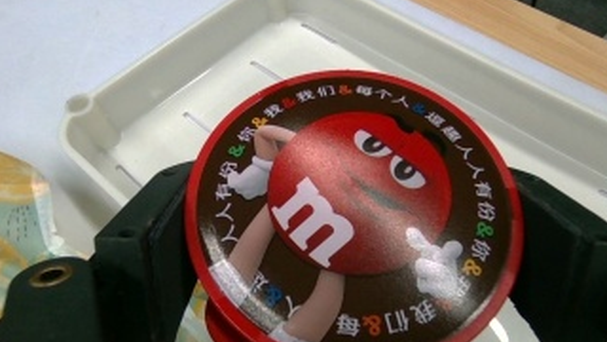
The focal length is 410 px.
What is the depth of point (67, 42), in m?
0.32
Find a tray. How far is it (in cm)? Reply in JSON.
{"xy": [296, 27], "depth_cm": 31.9}
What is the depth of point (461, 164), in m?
0.09
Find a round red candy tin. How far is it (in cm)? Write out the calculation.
Location: (353, 217)
Edges: (186, 228), (520, 228)
Size in pixels = 520 - 186 = 334 px
True size: about 6.8 cm
Depth = focal length * true size / size in pixels = 410 * 6.8 / 334 = 8.3 cm
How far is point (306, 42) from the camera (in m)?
0.31
